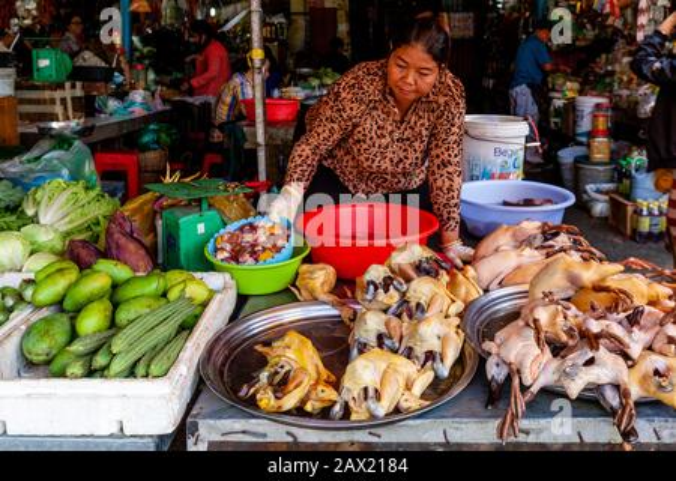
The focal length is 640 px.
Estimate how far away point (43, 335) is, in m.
1.600
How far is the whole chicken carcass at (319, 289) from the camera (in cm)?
197.7
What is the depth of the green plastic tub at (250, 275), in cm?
206.1
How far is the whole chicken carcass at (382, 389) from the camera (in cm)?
138.1
